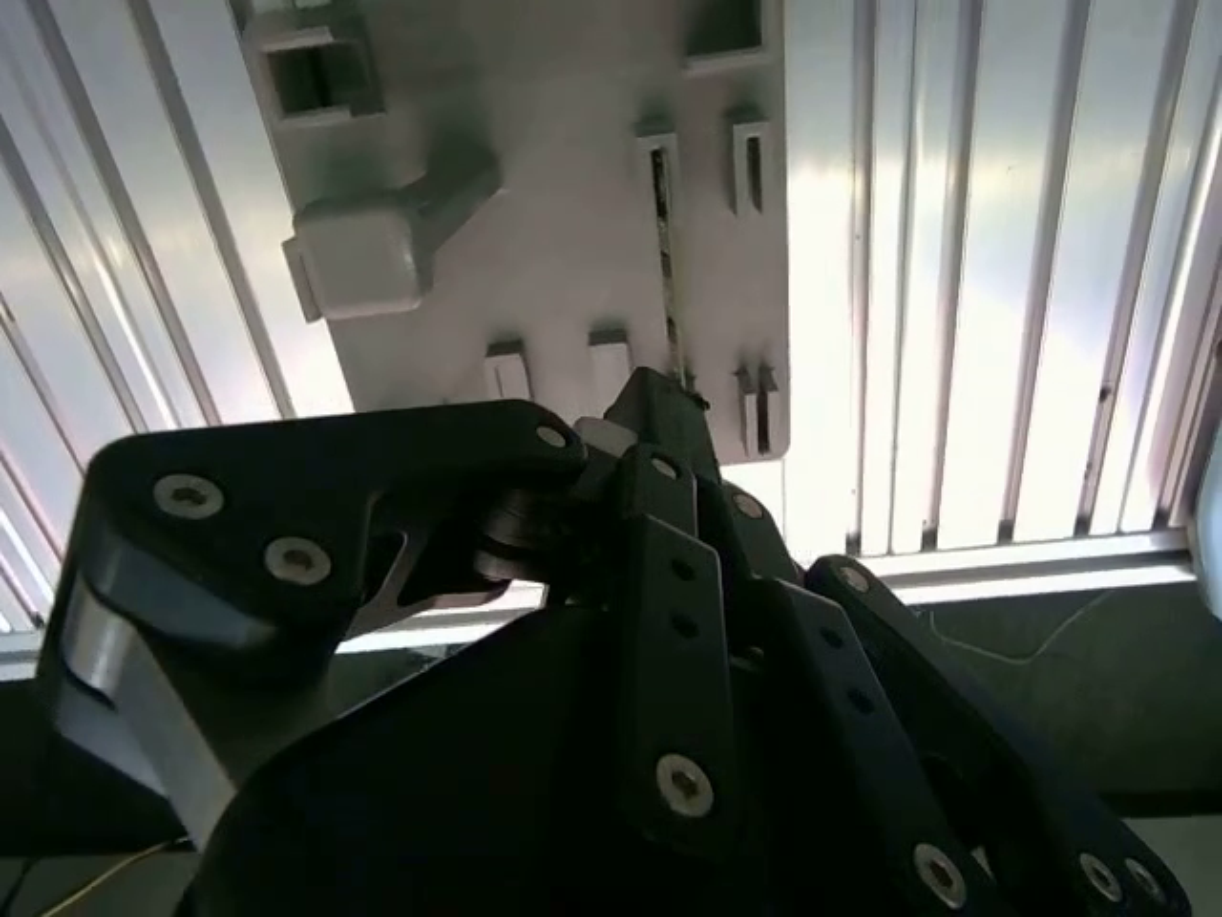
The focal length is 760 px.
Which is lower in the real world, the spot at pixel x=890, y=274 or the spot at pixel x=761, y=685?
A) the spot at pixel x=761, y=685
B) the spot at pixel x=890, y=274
B)
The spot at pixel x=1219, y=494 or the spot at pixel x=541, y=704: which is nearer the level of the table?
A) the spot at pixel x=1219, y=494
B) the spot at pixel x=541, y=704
A)
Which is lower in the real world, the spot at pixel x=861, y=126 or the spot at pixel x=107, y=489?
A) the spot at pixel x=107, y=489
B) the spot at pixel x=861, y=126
B)
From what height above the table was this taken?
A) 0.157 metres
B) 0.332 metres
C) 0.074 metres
B)
